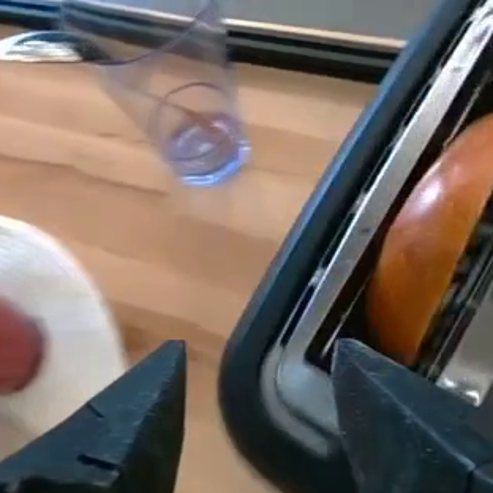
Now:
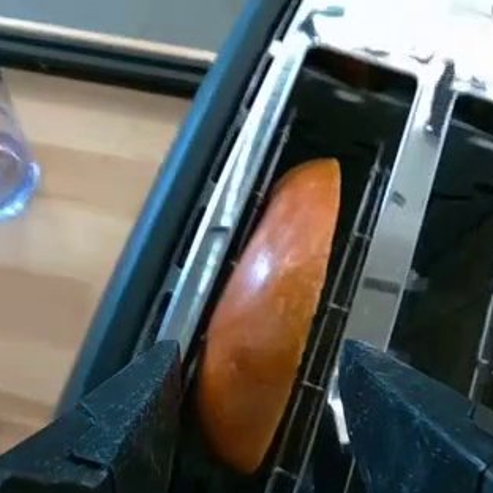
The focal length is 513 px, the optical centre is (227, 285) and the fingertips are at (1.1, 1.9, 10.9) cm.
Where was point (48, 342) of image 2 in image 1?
[233, 288]
